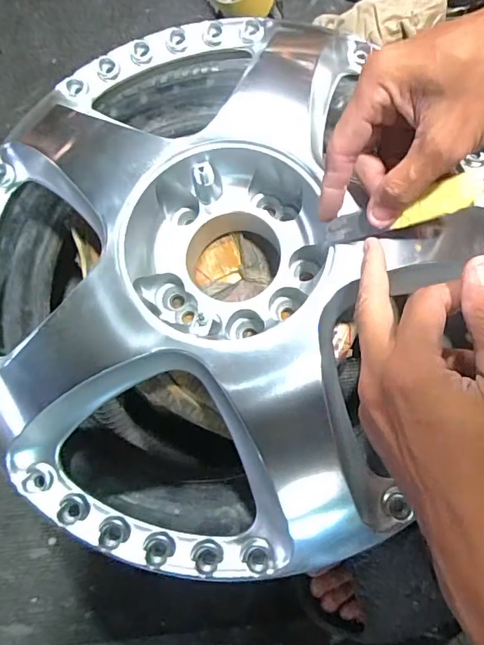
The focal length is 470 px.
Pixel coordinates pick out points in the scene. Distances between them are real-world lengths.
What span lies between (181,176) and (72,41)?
51.4 cm

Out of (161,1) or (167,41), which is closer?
(167,41)

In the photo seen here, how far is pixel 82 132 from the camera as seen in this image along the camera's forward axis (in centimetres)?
35.2

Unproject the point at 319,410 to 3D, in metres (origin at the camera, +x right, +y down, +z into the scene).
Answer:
(0.060, 0.066, 0.350)

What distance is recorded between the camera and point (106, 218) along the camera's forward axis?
1.090 feet

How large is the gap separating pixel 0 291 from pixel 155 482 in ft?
0.74

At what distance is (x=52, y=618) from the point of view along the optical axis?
530mm

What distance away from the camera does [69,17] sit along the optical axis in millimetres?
722

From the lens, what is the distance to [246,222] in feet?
1.29

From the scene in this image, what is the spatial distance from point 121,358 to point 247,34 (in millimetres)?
308

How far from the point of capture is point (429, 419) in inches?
7.62

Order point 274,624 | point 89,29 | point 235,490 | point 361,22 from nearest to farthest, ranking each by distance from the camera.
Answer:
point 235,490
point 274,624
point 361,22
point 89,29

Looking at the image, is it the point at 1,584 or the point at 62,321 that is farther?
the point at 1,584

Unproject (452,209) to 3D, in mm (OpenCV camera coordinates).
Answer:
(126, -68, 265)

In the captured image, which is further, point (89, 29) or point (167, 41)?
point (89, 29)

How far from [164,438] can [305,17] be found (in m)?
0.66

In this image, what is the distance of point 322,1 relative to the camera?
70.4 centimetres

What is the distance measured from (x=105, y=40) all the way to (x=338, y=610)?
0.81 metres

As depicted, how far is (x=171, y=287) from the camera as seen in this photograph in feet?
1.27

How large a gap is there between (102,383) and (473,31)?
0.946 ft

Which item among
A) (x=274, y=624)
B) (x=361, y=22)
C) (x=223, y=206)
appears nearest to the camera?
(x=223, y=206)

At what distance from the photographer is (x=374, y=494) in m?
0.31

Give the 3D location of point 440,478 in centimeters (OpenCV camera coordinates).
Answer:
(8.3, 6.5, 19.0)
